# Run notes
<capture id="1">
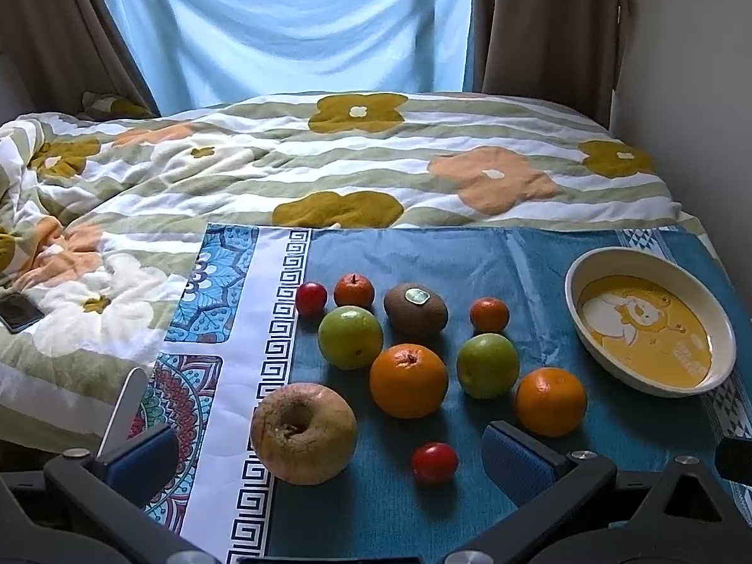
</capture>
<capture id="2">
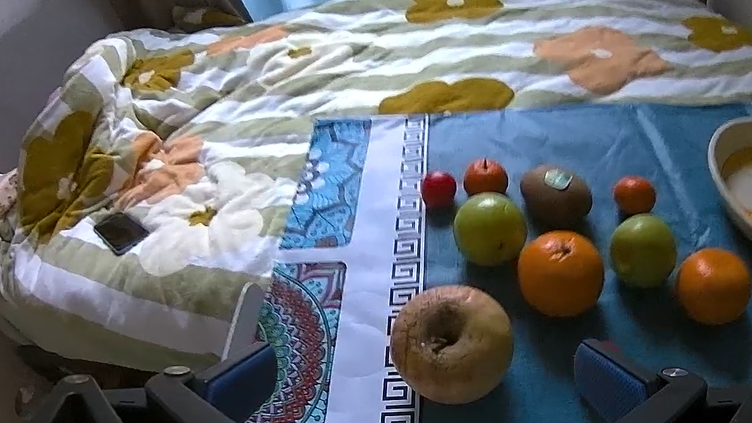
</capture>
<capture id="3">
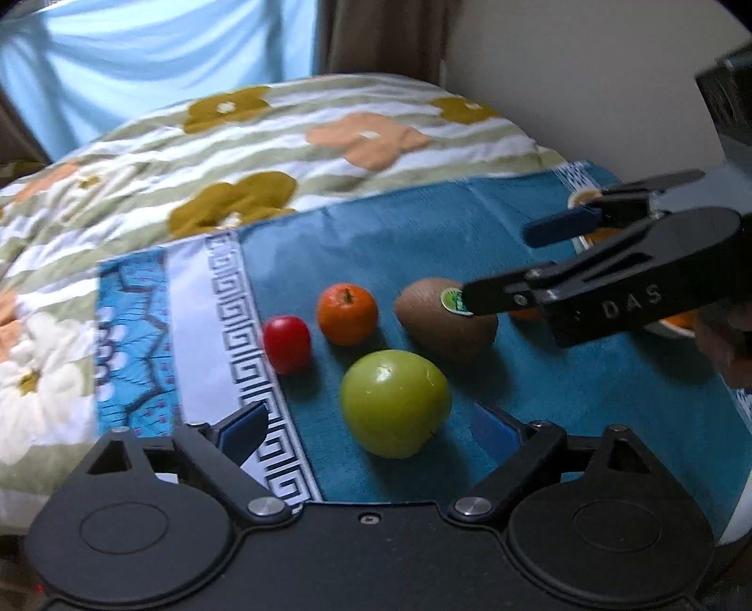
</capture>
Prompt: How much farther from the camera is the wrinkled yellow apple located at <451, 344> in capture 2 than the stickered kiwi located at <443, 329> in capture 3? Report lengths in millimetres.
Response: 62 mm

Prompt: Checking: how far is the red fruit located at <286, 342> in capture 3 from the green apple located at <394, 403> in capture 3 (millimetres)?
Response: 77 mm

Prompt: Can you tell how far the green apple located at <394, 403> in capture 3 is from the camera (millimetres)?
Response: 156 mm

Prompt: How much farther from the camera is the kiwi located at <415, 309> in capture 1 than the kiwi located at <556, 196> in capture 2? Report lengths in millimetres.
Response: 56 mm

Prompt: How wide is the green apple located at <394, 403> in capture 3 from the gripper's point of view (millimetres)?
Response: 53 mm

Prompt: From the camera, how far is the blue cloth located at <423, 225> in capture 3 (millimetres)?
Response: 298 mm

